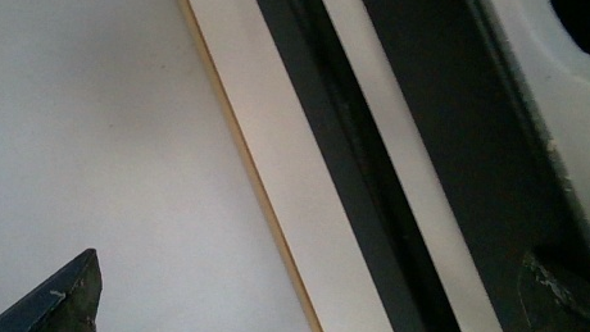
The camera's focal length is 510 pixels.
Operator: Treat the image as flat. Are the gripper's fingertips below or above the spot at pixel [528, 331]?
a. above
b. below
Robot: a
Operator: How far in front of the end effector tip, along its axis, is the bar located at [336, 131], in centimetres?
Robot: 0.8 cm
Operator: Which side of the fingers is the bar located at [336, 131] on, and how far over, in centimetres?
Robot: right: 0.6 cm
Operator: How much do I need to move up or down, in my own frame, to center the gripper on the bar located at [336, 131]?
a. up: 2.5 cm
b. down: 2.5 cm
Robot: a
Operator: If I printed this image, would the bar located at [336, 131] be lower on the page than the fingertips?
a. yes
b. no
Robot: b
